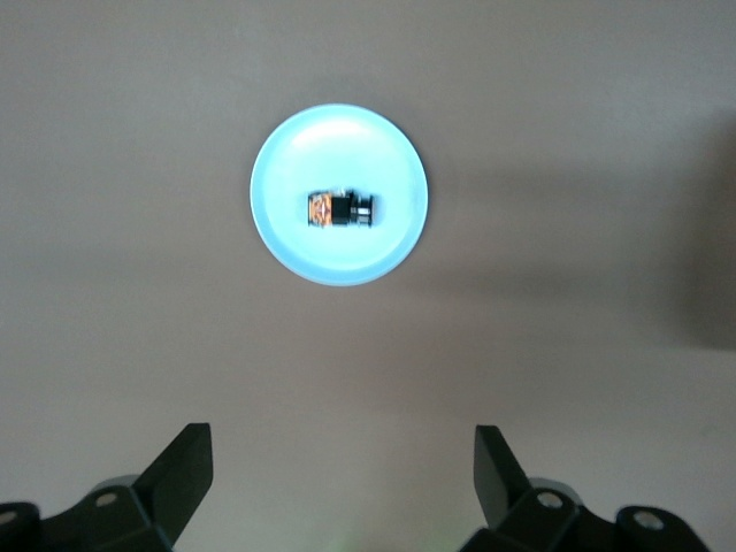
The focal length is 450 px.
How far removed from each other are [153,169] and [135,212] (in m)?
0.054

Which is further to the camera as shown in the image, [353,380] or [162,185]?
[353,380]

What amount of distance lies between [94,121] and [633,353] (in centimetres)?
65.1

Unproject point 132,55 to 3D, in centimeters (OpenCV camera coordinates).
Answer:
(-24.1, -22.7, 44.6)

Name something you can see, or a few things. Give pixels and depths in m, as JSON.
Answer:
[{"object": "orange switch", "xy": [340, 211], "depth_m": 0.454}, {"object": "blue plate", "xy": [283, 220], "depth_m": 0.483}]

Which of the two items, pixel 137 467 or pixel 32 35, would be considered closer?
pixel 32 35

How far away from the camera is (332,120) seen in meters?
0.446

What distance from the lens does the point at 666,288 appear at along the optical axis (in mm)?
490

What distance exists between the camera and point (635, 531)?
9.2 cm

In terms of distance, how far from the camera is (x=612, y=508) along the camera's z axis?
23.02 inches

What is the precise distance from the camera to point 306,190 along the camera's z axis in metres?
0.472

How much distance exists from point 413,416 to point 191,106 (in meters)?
0.435

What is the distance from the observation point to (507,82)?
435 millimetres

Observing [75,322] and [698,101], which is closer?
[698,101]

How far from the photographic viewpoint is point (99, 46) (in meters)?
0.445

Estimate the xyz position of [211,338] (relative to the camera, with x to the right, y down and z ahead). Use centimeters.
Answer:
(-19.5, 7.0, 53.9)

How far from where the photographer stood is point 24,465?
61.4 cm

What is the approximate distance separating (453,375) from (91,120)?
0.492 m
